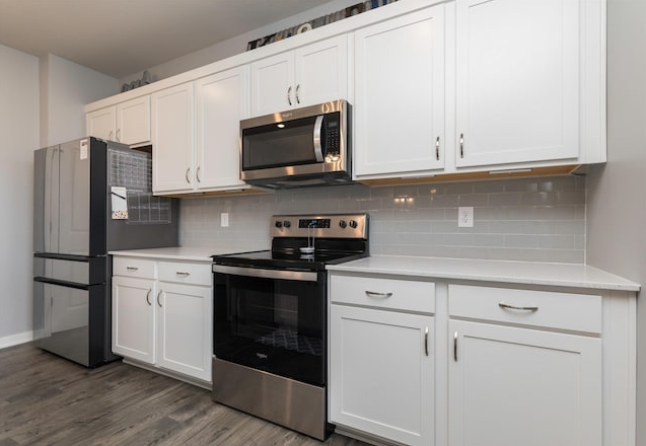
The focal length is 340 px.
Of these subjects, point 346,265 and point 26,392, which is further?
point 26,392

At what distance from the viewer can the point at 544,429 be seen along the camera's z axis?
126 centimetres

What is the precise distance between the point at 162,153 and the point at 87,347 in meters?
1.55

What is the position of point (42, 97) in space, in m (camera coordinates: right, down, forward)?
(-2.61, -1.16, 3.12)

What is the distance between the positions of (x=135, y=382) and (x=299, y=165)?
1846mm

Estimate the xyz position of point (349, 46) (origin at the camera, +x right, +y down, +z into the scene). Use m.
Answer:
(0.15, -0.99, 1.89)

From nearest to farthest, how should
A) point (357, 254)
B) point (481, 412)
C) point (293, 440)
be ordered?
1. point (481, 412)
2. point (293, 440)
3. point (357, 254)

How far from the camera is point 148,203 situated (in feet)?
9.28

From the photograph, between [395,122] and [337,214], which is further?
[337,214]

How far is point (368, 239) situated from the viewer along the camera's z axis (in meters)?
2.14

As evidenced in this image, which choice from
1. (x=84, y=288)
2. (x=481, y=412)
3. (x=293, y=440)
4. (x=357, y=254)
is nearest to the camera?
(x=481, y=412)

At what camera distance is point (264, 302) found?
1847 millimetres

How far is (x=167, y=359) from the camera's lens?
2.27 meters

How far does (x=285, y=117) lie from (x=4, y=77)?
9.08ft

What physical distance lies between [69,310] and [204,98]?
1.92 meters

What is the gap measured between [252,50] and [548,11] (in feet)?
5.83

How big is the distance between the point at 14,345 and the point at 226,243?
82.6 inches

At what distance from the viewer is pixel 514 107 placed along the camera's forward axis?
1517 millimetres

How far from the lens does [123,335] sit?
2.51 m

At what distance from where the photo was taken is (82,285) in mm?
2497

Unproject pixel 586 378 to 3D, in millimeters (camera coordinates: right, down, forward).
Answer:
(934, 552, 1195)

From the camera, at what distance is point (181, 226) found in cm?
311
